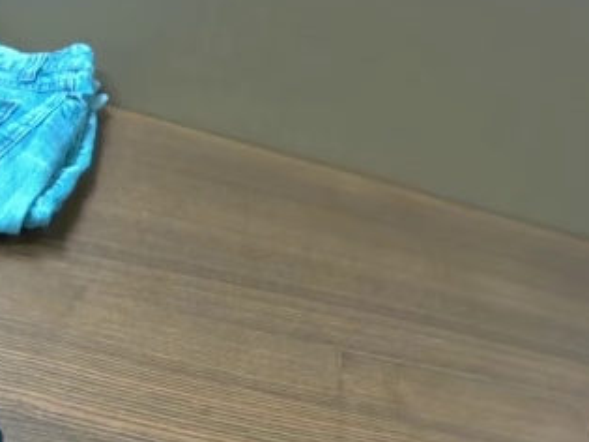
[request] Using depth, how far is the spot at pixel <12, 19> from the wall seen at <488, 38>? No need to be exact. Answer in a sentence.
[reply] The 3D distance between the spot at pixel <12, 19> and the wall seen at <488, 38> comes to 43 centimeters.
[request] Tell which is farther away: the wall seen at <488, 38> or the spot at pixel <128, 409>. Answer in a sentence.
[reply] For the wall seen at <488, 38> versus the spot at pixel <128, 409>, the deeper object is the wall seen at <488, 38>.
[request] Camera distance of the spot at pixel <68, 208>? No need to be exact. Answer in a sentence.
[reply] From the look of it, the spot at pixel <68, 208> is 43 centimeters from the camera.
